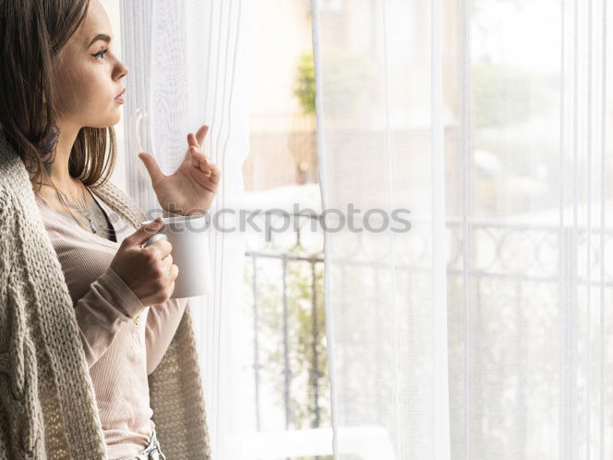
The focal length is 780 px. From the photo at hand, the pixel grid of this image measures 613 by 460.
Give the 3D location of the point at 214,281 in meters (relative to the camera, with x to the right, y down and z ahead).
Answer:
(-0.14, 0.08, 1.18)

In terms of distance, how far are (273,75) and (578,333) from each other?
0.75 metres

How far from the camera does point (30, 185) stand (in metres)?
0.98

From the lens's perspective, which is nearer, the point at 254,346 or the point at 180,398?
the point at 180,398

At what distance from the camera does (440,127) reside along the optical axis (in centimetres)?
95

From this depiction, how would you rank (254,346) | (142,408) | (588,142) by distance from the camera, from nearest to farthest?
(588,142)
(142,408)
(254,346)

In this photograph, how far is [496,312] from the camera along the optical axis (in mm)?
940

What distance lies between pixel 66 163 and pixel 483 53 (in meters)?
0.58

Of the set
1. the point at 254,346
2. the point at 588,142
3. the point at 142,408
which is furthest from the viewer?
the point at 254,346

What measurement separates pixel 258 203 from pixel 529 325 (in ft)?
1.57

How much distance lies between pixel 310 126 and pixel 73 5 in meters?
0.62

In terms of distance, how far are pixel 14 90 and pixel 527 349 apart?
0.70 meters

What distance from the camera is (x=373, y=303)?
1019 mm

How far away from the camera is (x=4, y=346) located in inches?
35.9

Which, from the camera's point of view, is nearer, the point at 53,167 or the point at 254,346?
the point at 53,167

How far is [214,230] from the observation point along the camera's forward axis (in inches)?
45.9

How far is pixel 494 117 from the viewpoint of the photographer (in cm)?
92

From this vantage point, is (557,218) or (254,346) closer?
(557,218)

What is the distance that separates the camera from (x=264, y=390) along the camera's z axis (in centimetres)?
263

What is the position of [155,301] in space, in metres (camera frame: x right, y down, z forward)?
(-0.18, 0.09, 0.92)

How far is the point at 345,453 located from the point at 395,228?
301 mm

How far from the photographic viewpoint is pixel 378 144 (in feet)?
3.25

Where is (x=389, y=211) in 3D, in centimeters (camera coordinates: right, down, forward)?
(10, -2, 99)
